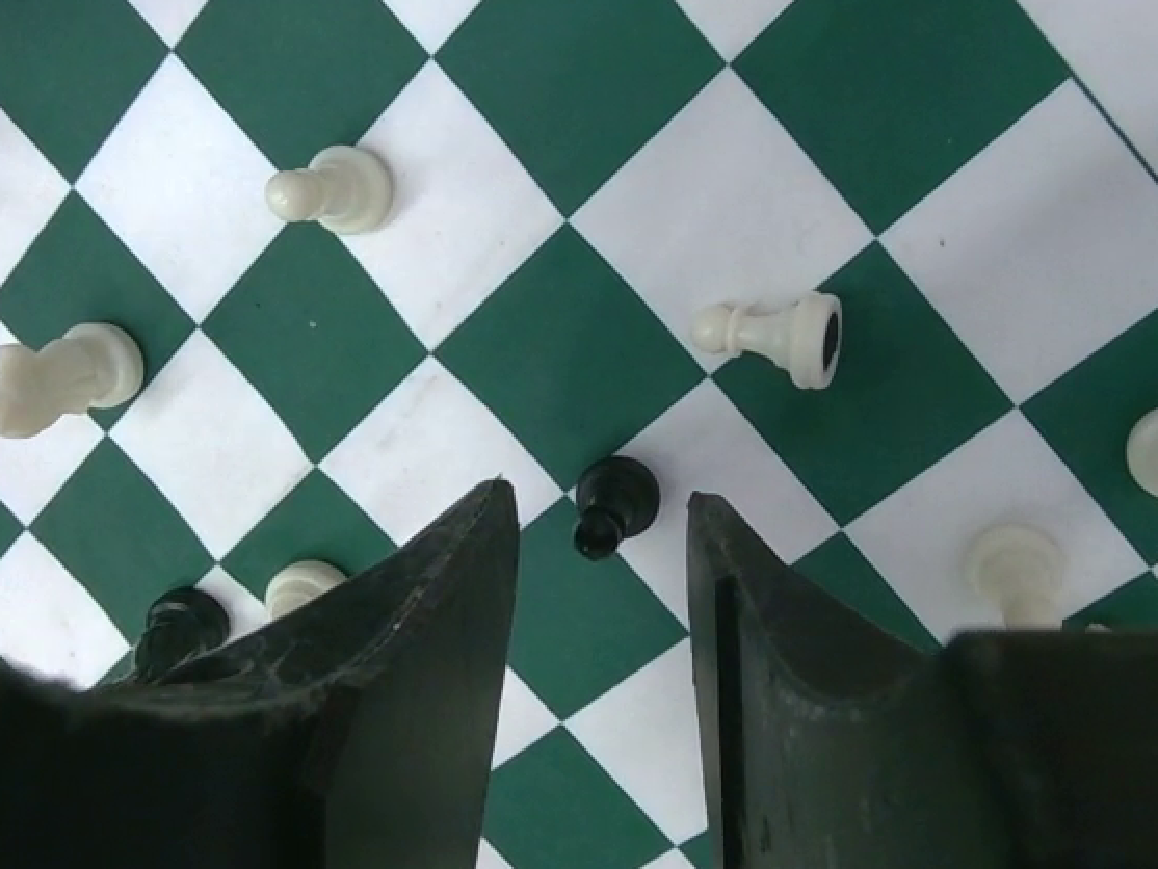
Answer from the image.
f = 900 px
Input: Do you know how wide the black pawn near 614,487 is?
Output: 1.5 centimeters.
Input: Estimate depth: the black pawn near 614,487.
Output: 16.4 centimeters.
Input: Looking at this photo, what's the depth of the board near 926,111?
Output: 14.0 centimeters.
